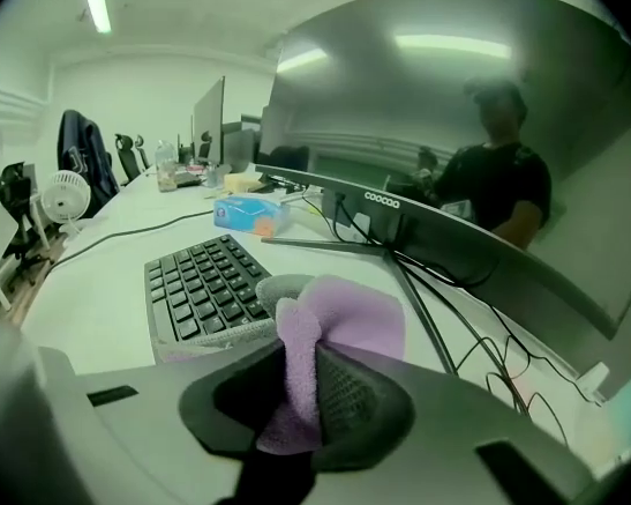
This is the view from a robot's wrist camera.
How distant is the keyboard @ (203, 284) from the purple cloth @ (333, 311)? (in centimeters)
13.7 centimetres
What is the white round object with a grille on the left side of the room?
An electric fan
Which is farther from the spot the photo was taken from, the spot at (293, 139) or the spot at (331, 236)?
the spot at (331, 236)
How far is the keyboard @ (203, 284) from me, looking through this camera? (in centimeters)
15.9 centimetres
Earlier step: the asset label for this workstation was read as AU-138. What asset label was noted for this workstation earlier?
AU-138
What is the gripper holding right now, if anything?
The gripper is holding a soft purple and grey cloth between its dark fingers.
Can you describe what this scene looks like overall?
This is an office-like room with a long white desk, seen from a gripper close to the desktop. A large curved monitor stands on the right with a person reflected in its dark screen, and a keyboard, tissue-like box, bottle and cables are spread over the desk. Chairs and a white fan are in the background on the left.
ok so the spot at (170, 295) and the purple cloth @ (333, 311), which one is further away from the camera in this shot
the spot at (170, 295)
